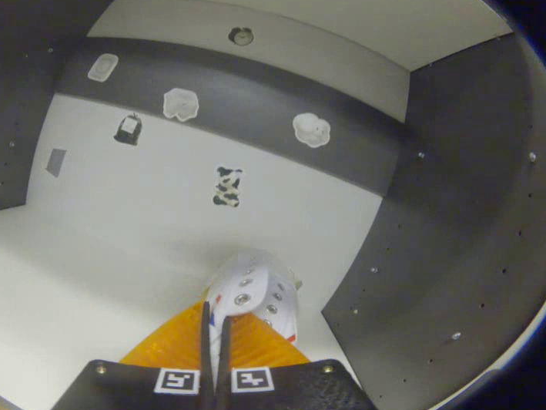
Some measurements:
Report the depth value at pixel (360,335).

22.8 centimeters.

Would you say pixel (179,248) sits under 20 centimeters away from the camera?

No.

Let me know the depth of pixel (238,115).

27.1 centimeters.

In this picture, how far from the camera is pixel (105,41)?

21.1 centimeters.

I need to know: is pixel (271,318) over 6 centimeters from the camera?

Yes.

